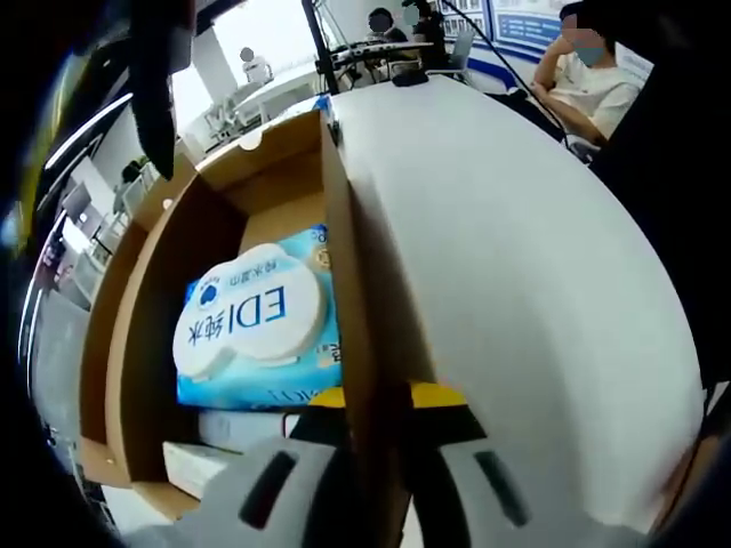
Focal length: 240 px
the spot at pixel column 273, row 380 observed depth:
98 mm
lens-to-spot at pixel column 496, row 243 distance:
170 mm
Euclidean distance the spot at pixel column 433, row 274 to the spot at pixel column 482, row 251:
42 mm
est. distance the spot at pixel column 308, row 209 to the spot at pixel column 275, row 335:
170 mm
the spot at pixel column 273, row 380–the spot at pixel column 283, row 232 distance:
165 mm
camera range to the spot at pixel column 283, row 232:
226 mm
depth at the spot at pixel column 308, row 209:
236 mm
